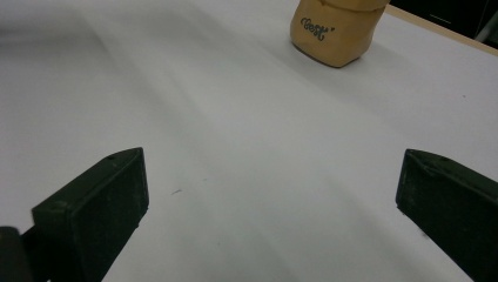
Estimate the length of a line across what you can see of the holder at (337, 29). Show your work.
Real size: about 8.1 cm
Edges: (290, 34), (372, 34)
Size in pixels = 372 - 290 = 82 px
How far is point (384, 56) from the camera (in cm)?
28.4
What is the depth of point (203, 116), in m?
0.202
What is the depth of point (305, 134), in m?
0.197
